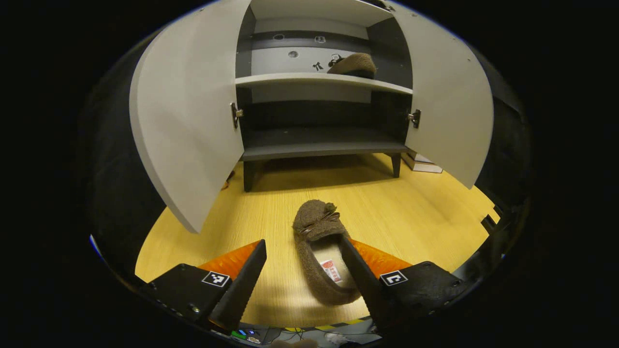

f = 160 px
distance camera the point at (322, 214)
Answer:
0.226 m
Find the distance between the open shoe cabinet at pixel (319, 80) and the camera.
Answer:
0.284 m
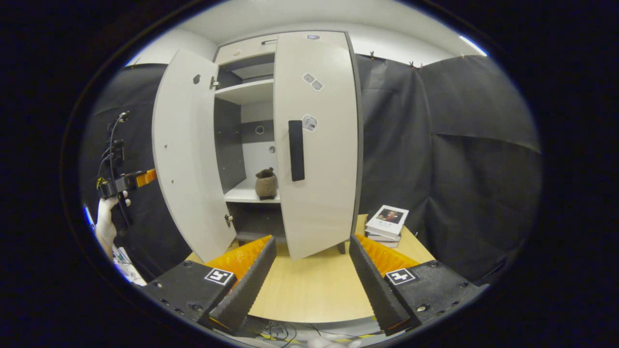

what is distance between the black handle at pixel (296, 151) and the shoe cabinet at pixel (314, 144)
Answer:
0.063 m
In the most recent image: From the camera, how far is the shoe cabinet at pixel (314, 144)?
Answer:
0.391 m
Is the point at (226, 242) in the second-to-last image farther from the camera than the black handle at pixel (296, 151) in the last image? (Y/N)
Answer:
N
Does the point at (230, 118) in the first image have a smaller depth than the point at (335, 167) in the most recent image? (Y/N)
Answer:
Y
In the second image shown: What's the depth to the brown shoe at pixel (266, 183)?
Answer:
0.504 m
